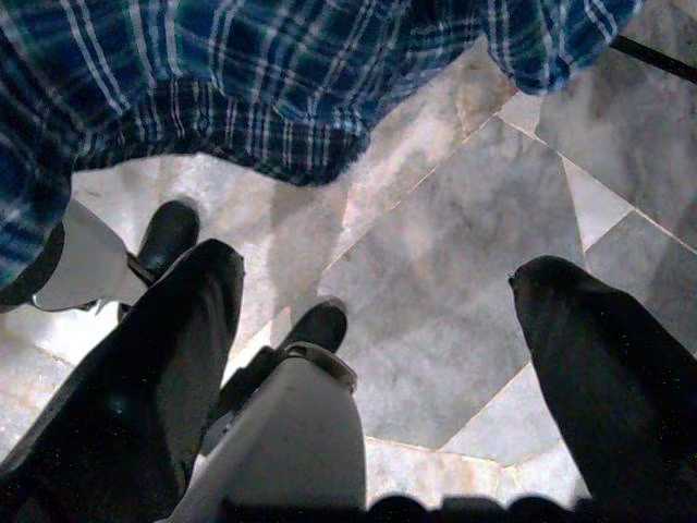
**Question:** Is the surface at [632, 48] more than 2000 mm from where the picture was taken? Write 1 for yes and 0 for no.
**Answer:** 0

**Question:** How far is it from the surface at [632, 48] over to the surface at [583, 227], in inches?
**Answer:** ~11.2 in

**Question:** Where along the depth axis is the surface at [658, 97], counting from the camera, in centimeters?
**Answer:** ~67.6 cm

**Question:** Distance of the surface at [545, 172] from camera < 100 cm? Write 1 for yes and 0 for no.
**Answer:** 1

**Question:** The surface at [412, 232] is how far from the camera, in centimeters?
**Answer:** ~65.2 cm

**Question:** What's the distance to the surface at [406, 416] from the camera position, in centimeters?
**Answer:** ~65.5 cm

